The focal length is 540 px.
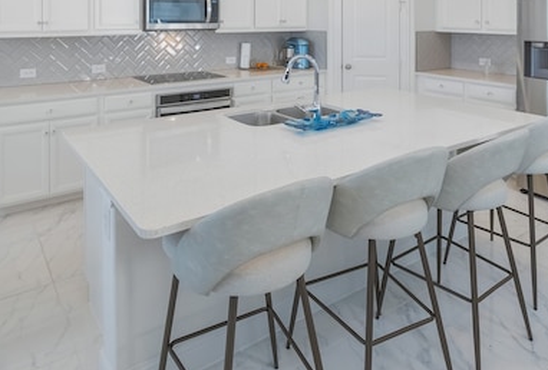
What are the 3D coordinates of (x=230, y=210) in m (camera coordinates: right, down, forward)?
(-0.12, 0.07, 1.47)

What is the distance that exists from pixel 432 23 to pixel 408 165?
158 inches

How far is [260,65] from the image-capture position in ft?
18.3

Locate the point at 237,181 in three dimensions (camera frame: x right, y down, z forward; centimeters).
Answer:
(-13, -1, 188)

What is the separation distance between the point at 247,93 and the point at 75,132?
2.51m

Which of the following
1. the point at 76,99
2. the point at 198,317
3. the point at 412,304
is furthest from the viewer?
the point at 76,99

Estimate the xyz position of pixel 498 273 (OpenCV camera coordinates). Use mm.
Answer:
(1290, 503, 3076)

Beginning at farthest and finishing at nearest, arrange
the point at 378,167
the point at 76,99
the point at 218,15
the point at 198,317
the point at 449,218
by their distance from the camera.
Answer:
1. the point at 218,15
2. the point at 76,99
3. the point at 449,218
4. the point at 198,317
5. the point at 378,167

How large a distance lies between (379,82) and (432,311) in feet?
11.9

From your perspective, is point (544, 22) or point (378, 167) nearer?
point (378, 167)

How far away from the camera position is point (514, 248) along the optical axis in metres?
3.36

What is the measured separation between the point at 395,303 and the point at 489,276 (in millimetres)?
662

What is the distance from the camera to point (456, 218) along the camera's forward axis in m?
2.92

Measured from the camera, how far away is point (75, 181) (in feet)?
14.1

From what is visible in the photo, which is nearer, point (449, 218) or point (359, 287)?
point (359, 287)

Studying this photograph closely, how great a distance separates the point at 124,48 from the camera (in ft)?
16.0

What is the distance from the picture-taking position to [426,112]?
301 cm

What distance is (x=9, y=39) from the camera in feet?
14.2

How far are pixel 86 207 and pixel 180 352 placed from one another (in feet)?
2.83

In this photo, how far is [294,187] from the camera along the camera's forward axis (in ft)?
5.09

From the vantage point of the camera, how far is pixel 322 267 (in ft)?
8.73

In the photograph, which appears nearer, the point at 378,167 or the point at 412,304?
the point at 378,167

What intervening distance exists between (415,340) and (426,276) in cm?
52
